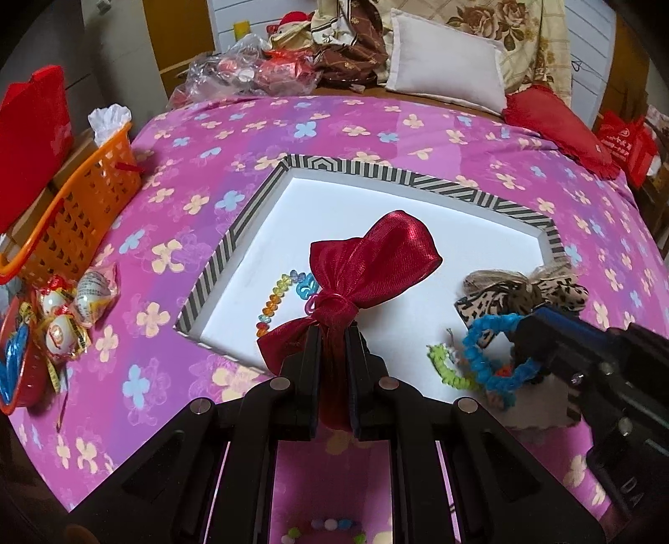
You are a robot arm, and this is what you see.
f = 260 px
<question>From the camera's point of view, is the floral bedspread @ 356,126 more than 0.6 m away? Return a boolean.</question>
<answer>false</answer>
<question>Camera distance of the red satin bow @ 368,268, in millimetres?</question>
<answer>124</answer>
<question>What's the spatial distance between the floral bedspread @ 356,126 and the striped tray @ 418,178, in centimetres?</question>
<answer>22</answer>
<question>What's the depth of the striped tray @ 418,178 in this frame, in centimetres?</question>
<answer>25</answer>
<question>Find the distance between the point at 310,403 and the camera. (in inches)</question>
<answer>3</answer>
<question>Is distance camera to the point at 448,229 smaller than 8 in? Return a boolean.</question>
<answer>false</answer>
